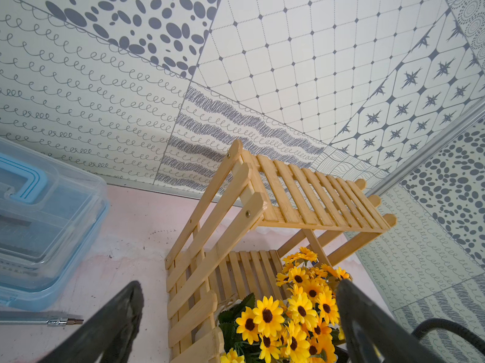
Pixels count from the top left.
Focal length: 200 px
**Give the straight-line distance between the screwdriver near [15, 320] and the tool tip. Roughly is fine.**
Roughly 341 mm.

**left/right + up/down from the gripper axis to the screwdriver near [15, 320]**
279 mm left and 176 mm down.

